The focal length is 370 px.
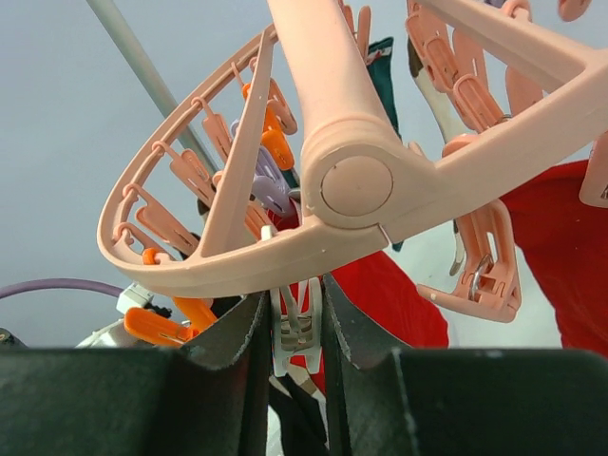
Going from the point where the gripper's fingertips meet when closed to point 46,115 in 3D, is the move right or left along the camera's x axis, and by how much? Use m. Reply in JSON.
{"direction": "left", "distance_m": 0.390}

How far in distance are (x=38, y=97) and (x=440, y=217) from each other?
657mm

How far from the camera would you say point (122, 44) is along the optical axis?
0.344 meters

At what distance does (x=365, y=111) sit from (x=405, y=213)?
1.07 inches

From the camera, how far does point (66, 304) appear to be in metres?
0.673

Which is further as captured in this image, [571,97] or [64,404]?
[571,97]

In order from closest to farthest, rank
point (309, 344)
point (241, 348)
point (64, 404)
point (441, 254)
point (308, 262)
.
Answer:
1. point (64, 404)
2. point (241, 348)
3. point (308, 262)
4. point (309, 344)
5. point (441, 254)

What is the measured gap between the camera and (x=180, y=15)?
62.5 cm

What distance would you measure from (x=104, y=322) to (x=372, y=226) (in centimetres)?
77.7

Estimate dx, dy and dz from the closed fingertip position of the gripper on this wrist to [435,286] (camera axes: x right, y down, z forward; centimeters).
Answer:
(21.6, 7.1, 44.6)

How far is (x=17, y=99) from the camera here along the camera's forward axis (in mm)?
536

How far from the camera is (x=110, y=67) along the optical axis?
59.2cm

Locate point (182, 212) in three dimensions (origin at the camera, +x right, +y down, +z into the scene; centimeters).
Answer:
(-24.1, -3.4, 74.7)

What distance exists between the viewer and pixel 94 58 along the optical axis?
1.887 feet

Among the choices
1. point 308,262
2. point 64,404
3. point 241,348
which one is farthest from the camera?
point 308,262

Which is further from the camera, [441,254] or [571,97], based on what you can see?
[441,254]

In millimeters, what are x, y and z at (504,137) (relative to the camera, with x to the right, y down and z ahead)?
(48, -22, 86)

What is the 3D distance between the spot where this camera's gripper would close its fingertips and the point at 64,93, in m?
0.601

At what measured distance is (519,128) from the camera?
0.086 m

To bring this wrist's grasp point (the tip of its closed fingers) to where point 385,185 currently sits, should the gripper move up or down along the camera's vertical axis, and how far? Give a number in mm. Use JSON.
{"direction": "up", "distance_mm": 31}

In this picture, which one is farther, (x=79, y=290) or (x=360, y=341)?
(x=79, y=290)

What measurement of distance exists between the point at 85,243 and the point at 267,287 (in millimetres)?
666

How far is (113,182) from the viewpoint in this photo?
0.650 meters

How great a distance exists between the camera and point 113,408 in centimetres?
3.1

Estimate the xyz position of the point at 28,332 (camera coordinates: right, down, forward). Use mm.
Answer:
(-487, 185, 652)

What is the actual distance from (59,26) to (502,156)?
66.6 centimetres
